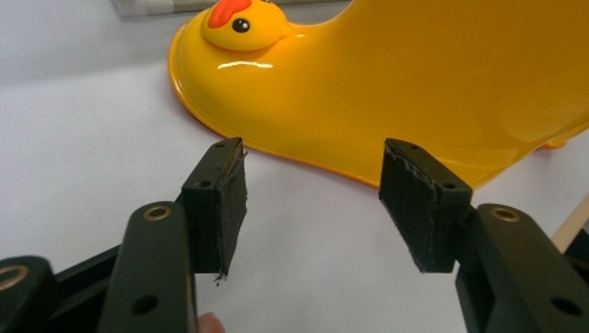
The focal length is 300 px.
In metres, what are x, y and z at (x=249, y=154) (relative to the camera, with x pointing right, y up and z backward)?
(-0.026, 0.007, -0.174)

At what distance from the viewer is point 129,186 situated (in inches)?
5.71

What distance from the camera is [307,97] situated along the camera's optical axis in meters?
0.169

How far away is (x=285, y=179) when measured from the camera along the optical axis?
17.4cm

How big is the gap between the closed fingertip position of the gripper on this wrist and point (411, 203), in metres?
0.039

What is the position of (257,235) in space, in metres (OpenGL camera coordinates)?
(-0.019, -0.035, -0.153)

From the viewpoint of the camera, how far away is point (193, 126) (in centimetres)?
17.3

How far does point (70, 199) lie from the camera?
0.438 feet

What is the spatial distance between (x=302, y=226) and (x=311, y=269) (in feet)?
0.075

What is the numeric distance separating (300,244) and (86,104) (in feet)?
0.441

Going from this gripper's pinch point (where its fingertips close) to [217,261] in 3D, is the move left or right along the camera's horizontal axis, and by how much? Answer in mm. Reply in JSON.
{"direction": "left", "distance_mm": 25}

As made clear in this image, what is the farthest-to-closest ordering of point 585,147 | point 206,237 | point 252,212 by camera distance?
1. point 585,147
2. point 252,212
3. point 206,237

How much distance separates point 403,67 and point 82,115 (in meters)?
0.165

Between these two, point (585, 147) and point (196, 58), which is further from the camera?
point (585, 147)

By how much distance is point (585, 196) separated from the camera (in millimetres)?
266

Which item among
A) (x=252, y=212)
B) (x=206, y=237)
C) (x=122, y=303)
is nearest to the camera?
(x=122, y=303)

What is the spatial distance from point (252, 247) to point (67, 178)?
9.1 cm

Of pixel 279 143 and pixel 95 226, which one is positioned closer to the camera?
pixel 95 226

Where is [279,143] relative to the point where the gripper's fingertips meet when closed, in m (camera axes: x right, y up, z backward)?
(-0.013, 0.009, -0.067)

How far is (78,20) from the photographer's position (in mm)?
182

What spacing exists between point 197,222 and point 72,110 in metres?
0.125

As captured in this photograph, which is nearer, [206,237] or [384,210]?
[206,237]

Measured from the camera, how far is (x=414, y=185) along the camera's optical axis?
0.287ft

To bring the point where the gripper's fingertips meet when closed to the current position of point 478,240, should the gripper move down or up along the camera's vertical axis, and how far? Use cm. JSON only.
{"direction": "down", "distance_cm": 2.2}

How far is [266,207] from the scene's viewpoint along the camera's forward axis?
0.161 m

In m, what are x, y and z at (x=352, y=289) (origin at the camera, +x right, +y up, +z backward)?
(0.030, -0.063, -0.155)
